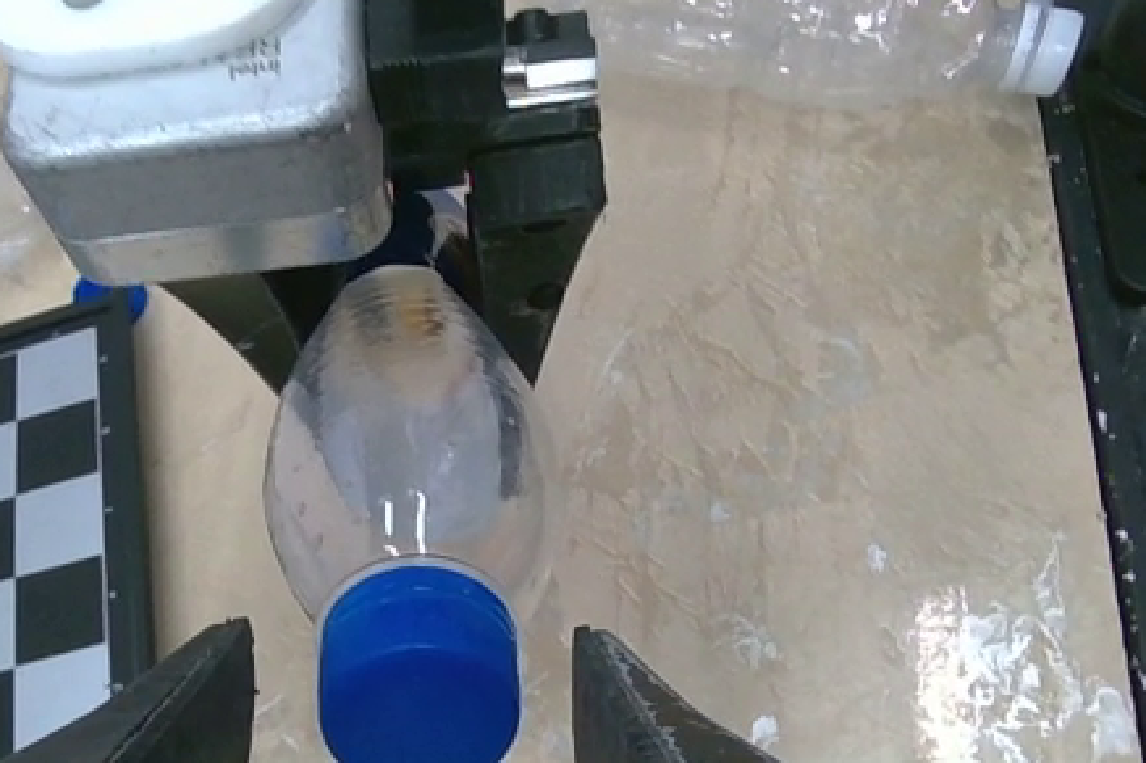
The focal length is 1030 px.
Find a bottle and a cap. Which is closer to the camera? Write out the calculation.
Bottle: pixel (824, 19), depth ≈ 39.6 cm
Cap: pixel (415, 638), depth ≈ 13.0 cm
Depths: 13.0 < 39.6
Closer: cap
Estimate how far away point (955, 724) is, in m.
0.311
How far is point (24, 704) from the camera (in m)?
0.354
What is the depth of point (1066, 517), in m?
0.332
